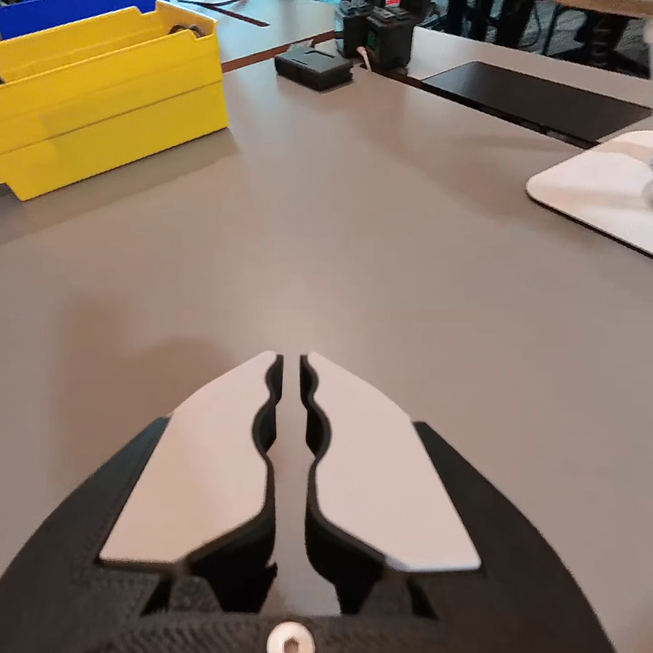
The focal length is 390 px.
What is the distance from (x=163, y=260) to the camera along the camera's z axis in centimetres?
34.2

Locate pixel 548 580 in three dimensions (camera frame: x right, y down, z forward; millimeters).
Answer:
(35, 42, 61)

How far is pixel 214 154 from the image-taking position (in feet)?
1.586

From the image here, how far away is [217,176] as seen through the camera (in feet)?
1.451

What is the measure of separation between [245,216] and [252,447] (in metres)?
0.332

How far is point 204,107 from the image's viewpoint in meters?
0.494

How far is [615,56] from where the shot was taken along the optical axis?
2.077m

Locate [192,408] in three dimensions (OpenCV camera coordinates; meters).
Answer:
(-0.035, 0.022, 0.094)

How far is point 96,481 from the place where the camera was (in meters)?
0.070

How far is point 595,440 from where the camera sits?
0.208 metres

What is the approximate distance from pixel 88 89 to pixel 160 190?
11.4 cm

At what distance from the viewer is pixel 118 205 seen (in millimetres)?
415

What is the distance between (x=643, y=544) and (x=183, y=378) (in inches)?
9.97

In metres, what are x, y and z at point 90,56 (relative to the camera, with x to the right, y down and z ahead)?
(-0.323, -0.354, 0.552)

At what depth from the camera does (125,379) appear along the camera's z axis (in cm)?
24.9
